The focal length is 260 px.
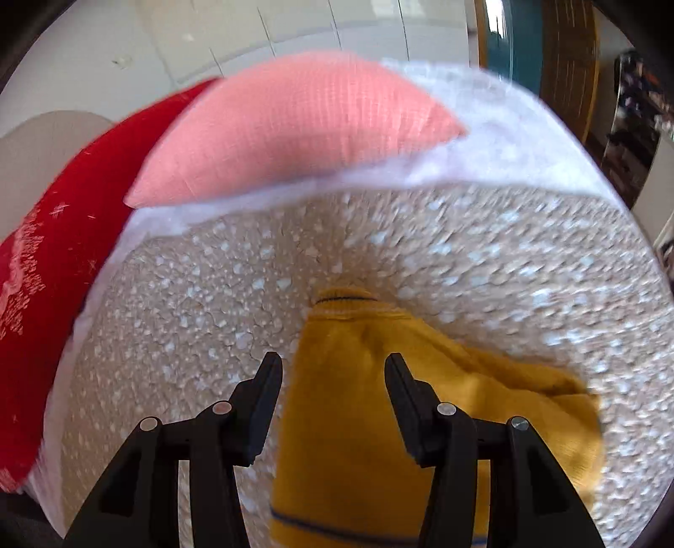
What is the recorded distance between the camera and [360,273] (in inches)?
8.46

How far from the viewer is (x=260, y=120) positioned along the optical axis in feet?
0.73

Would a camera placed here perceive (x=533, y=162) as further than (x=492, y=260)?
Yes

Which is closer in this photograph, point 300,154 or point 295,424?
point 295,424

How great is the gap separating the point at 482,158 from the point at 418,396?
329mm

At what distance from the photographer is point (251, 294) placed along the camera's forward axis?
0.22 m

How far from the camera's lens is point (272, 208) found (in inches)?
11.02

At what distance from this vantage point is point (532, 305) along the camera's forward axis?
0.540 feet

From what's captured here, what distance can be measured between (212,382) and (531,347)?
0.802 ft

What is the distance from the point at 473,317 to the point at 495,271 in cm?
4.8

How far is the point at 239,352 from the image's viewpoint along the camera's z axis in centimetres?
18.7

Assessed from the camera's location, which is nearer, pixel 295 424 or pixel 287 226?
pixel 295 424

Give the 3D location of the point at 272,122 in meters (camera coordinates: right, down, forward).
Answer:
(-0.064, -0.170, 0.221)

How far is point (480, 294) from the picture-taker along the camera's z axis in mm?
182

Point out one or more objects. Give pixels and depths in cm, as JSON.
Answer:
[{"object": "white sheet", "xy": [497, 139], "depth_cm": 29.8}]

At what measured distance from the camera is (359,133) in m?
0.23

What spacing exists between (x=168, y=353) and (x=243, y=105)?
0.27m

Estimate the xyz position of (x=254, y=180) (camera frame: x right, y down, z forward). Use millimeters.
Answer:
(-98, -132, 286)
